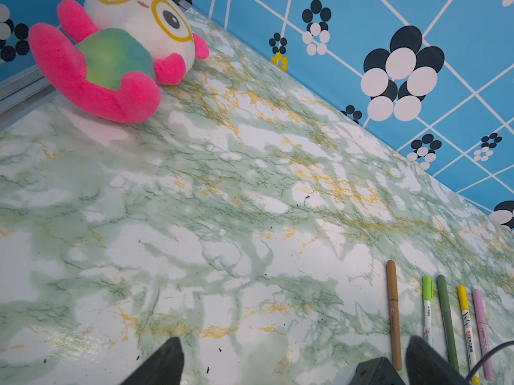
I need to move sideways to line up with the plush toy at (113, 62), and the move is 18.5 centimeters to the left.
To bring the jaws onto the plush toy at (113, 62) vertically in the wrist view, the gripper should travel 9.4 centimeters up.
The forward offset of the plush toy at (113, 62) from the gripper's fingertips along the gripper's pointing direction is 23.7 centimeters.
